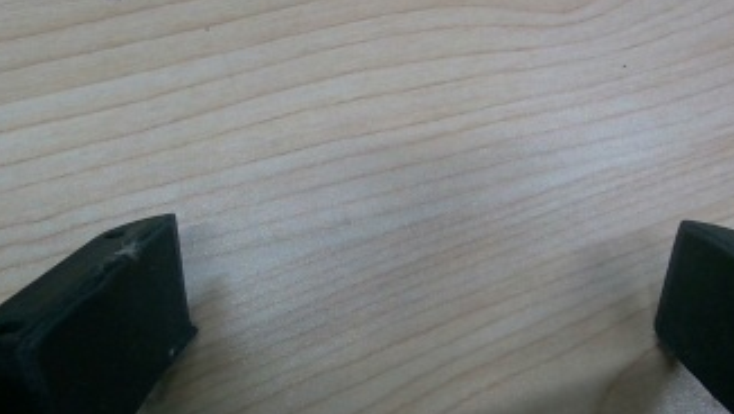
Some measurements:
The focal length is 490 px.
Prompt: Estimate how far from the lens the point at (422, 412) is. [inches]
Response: 4.1 inches

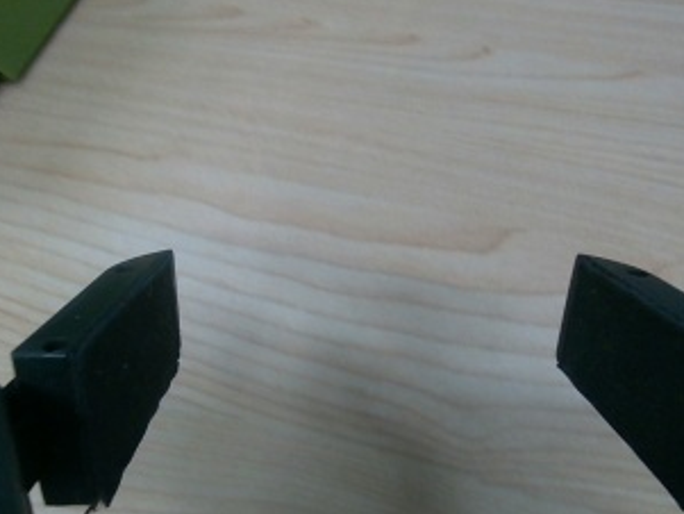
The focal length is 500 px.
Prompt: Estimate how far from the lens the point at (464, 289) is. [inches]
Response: 6.5 inches

